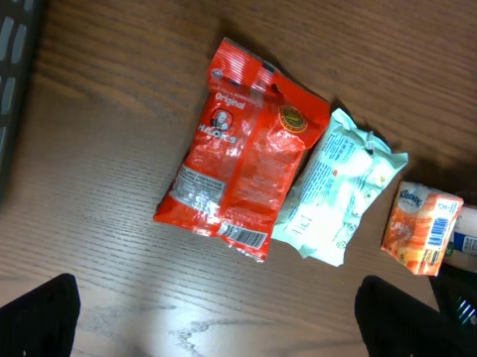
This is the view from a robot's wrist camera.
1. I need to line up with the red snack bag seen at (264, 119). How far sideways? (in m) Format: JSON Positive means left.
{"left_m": -0.041}
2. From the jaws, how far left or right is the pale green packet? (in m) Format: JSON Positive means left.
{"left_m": -0.120}
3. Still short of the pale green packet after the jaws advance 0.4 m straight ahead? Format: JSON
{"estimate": false}
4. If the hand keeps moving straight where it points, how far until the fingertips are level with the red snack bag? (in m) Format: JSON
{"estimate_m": 0.184}
